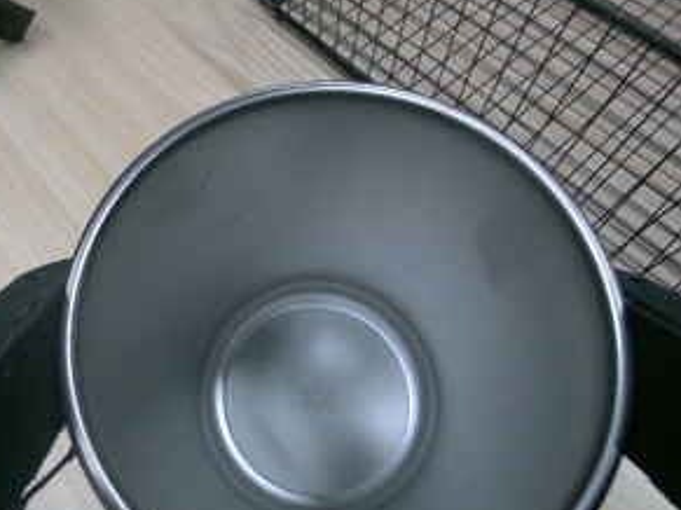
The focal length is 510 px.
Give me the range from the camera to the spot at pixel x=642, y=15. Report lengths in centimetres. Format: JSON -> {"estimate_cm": 32.3}
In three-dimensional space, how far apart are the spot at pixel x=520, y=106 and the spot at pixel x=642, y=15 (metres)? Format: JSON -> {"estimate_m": 0.114}
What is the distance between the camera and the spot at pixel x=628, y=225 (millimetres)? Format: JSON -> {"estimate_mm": 256}
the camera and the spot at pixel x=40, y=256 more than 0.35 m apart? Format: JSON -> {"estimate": false}
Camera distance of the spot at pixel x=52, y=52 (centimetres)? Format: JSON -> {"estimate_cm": 28.1}
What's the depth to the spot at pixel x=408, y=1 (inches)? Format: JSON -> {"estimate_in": 11.8}
